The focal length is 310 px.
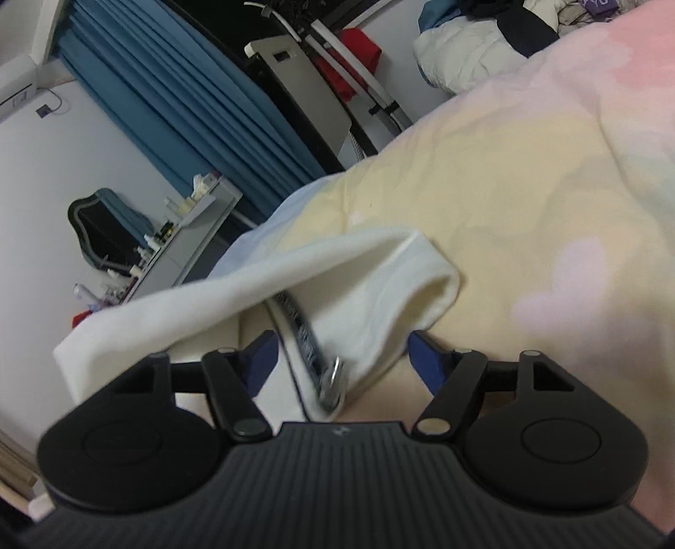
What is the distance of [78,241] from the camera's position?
1.345 m

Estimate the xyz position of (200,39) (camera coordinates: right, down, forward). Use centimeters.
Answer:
(-77.1, -120.2, 121.9)

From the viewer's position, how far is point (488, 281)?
142 millimetres

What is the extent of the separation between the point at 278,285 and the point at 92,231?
1.929 metres

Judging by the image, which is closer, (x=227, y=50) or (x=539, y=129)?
(x=539, y=129)

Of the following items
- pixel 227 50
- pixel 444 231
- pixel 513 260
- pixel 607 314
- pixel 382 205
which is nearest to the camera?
pixel 607 314

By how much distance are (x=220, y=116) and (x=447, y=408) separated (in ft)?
5.899

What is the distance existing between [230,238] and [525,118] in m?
2.048

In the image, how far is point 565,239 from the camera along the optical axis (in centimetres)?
11.9

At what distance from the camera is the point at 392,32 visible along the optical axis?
1063mm

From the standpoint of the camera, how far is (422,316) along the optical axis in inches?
5.62

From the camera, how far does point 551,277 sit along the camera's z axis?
0.117 meters

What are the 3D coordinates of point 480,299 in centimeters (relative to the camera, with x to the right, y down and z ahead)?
(6.6, 1.7, 14.1)

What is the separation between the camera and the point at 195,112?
150.9cm

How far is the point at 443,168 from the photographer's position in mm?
212

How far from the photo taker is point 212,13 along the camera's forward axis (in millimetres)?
1216

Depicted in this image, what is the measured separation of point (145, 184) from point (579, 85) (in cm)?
226.2

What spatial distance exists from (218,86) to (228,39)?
325 millimetres

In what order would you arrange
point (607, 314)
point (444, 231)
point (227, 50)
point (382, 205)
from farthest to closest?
point (227, 50) > point (382, 205) > point (444, 231) > point (607, 314)

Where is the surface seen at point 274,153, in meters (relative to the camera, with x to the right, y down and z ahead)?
(-0.388, -0.612, 1.623)

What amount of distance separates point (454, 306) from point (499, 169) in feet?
0.301

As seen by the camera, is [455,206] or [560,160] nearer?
[560,160]

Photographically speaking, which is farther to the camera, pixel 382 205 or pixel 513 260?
pixel 382 205
